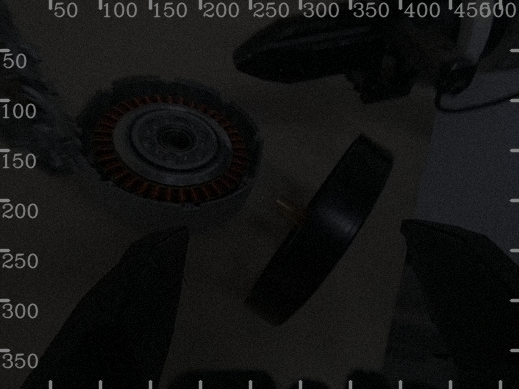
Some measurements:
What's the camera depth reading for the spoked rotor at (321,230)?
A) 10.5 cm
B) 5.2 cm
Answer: A
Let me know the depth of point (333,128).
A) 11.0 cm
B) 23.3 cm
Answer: B
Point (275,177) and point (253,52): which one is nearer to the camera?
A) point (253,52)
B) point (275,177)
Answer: A
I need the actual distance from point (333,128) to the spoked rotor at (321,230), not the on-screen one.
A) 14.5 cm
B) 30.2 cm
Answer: A
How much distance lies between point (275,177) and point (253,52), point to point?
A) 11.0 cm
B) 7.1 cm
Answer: B
